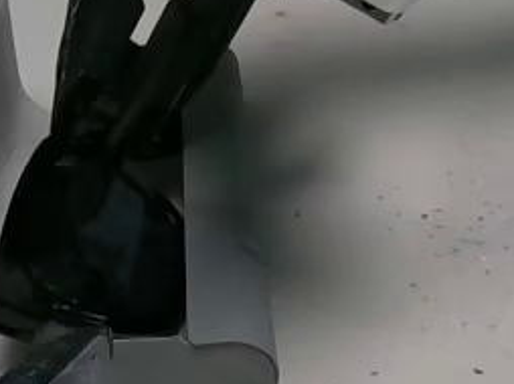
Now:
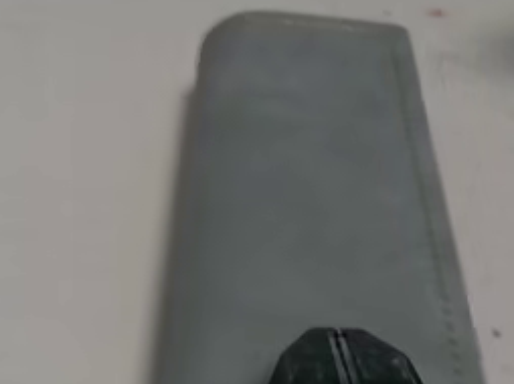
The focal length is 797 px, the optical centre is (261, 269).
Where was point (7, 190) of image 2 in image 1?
out of view
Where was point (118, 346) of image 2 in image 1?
hidden
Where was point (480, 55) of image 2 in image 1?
[309, 39]
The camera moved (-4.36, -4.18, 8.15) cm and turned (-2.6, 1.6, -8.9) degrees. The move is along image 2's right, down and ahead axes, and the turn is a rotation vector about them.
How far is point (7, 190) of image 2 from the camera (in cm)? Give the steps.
Match in image 1: out of view, so can't triangulate
Depth by eye ≈ 19.3 cm
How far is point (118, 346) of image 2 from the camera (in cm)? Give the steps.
Match in image 1: hidden, so can't triangulate
Depth by eye ≈ 16.2 cm
